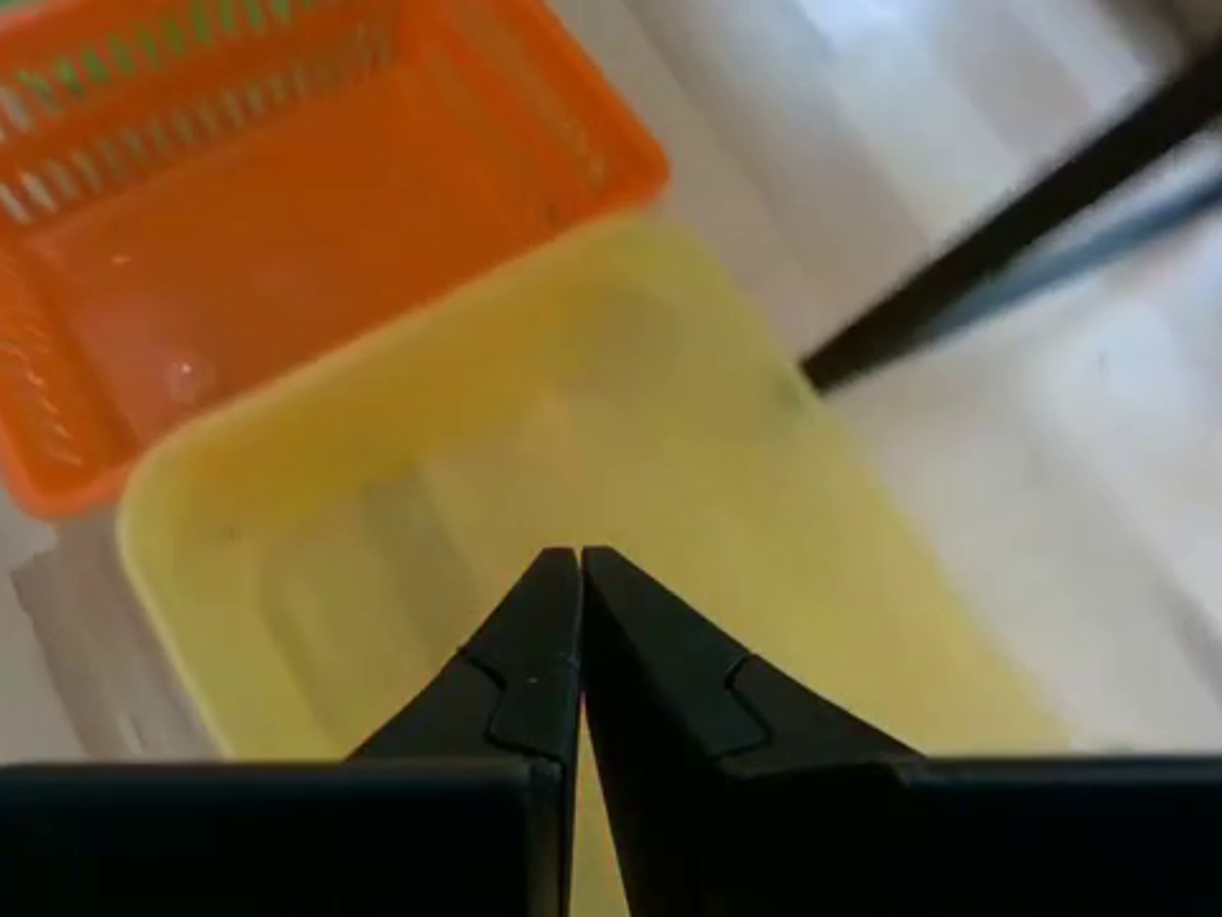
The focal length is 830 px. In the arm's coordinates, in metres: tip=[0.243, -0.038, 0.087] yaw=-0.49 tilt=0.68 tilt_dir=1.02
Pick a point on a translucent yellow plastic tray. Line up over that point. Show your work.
Translucent yellow plastic tray: pixel (581, 408)
Where the gripper would land: (543, 660)
Offset right in the picture ≈ 0.011 m
Offset up in the picture ≈ 0.067 m
Picture right, in the arm's axes = (cos(yaw), sin(yaw)) = (cos(-0.49), sin(-0.49)) = (0.882, -0.471)
Picture up, in the arm's axes = (-sin(yaw), cos(yaw)) = (0.471, 0.882)
Move = offset right * picture right + offset up * picture up = 0.011 * (0.882, -0.471) + 0.067 * (0.471, 0.882) = (0.041, 0.054) m
Goal = tip + move = (0.243, -0.038) + (0.041, 0.054) = (0.284, 0.016) m
Distance to move = sqrt(0.041^2 + 0.054^2) = 0.068 m
Lined up before moving (within 0.02 m)? 0.068 >= 0.02, so no
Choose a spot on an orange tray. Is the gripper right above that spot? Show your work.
Orange tray: pixel (179, 182)
Where the gripper would land: (543, 660)
Offset right in the picture ≈ -0.102 m
Offset up in the picture ≈ 0.128 m
Picture right, in the arm's axes = (cos(yaw), sin(yaw)) = (cos(-0.49), sin(-0.49)) = (0.882, -0.471)
Picture up, in the arm's axes = (-sin(yaw), cos(yaw)) = (0.471, 0.882)
Move = offset right * picture right + offset up * picture up = -0.102 * (0.882, -0.471) + 0.128 * (0.471, 0.882) = (-0.030, 0.161) m
Goal = tip + move = (0.243, -0.038) + (-0.030, 0.161) = (0.213, 0.123) m
Distance to move = sqrt((-0.030)^2 + 0.161^2) = 0.164 m
Lined up (within 0.02 m)? 0.164 >= 0.02, so no
